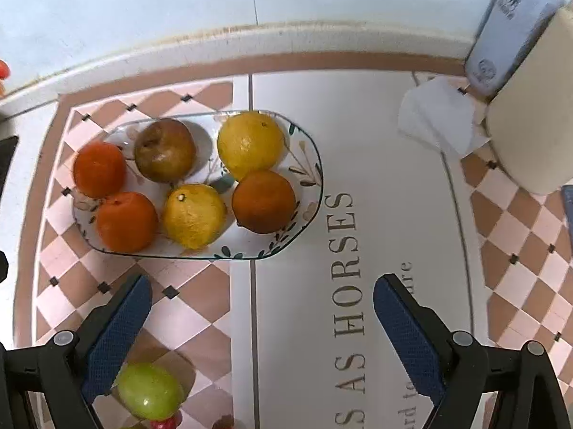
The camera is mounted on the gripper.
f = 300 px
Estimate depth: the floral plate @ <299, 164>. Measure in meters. 0.294 m
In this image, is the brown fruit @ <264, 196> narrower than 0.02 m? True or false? False
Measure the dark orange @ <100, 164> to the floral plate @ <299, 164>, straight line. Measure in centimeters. 20.6 cm
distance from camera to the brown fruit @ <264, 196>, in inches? 9.4 in
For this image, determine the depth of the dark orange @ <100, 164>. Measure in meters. 0.272 m
